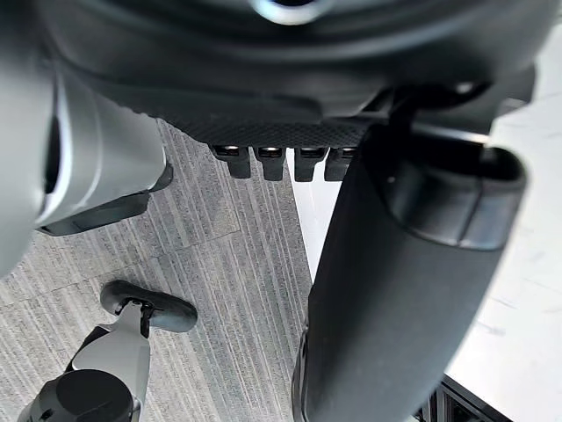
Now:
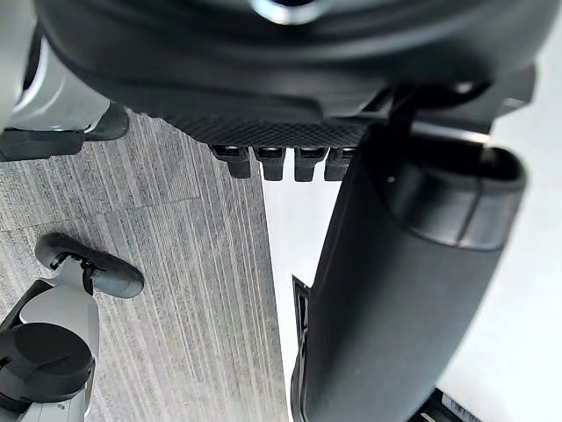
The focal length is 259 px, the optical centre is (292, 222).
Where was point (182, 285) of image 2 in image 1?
[230, 315]
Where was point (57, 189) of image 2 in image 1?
[115, 240]
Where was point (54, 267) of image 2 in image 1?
[118, 313]
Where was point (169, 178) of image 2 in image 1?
[211, 216]
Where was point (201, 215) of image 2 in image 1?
[243, 247]
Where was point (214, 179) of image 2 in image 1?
[252, 212]
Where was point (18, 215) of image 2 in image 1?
[83, 268]
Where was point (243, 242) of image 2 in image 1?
[284, 267]
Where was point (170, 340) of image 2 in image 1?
[224, 368]
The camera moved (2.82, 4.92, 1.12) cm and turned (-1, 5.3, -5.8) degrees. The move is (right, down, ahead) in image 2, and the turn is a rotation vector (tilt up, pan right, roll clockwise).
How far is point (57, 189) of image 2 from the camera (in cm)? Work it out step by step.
Match in image 1: (115, 240)
Lens distortion: small
Corrected for the turn = (115, 240) rotated by (1, -5.3, 5.8) degrees = (77, 216)
Shift in y = 216 − 189 = 27 px
Pixels from centre = 216 − 222 = -6 px
Depth = (focal length × move down − pixels from centre × move ahead) / shift = (259 × 4.92 − (-6) × 1.12) / 27 = (1274.28 − (-6.72)) / 27 = 1281 / 27 = 47.4 cm
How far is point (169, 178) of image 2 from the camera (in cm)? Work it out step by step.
Match in image 1: (211, 216)
Lens distortion: small
Corrected for the turn = (211, 216) rotated by (1, -5.3, 5.8) degrees = (185, 202)
Shift in y = 202 − 178 = 24 px
Pixels from centre = 202 − 222 = -20 px
Depth = (focal length × move down − pixels from centre × move ahead) / shift = (259 × 4.92 − (-20) × 1.12) / 24 = (1274.28 − (-22.4)) / 24 = 1296.68 / 24 = 54.0 cm
